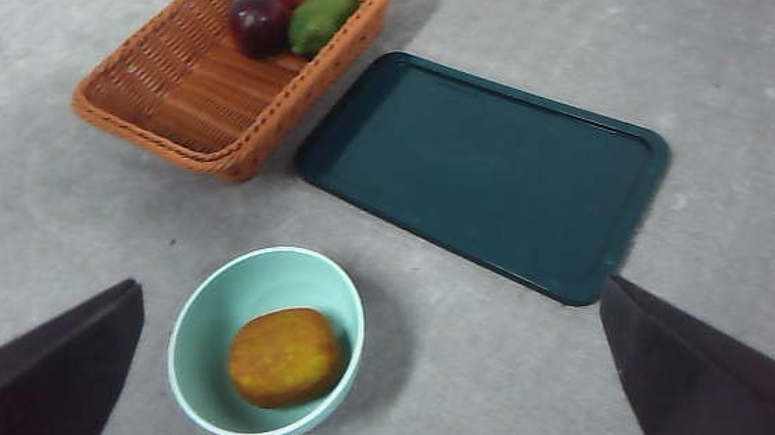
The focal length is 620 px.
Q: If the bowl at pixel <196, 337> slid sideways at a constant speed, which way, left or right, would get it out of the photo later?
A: right
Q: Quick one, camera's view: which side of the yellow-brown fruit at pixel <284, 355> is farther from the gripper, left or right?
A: left
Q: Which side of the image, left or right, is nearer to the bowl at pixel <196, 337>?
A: left
